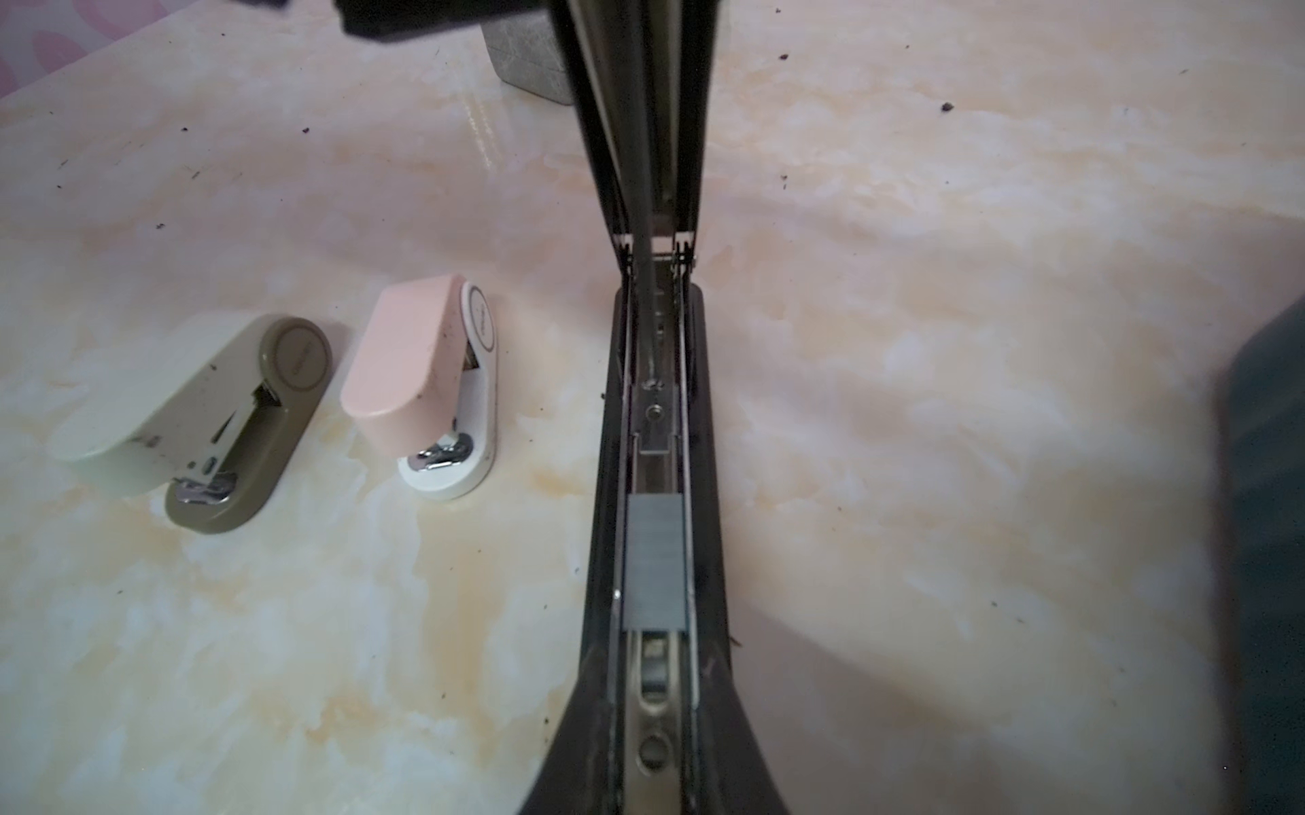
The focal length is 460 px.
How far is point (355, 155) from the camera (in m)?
0.239
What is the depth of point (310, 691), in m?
0.116
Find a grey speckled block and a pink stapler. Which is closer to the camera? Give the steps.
Grey speckled block: at (518, 38), depth ≈ 23.2 cm
Pink stapler: at (419, 394), depth ≈ 11.1 cm
Compare the depths: 11.1 < 23.2
Closer: pink stapler
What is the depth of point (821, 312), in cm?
16.3
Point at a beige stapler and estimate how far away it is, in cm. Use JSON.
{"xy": [201, 422], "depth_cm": 12.6}
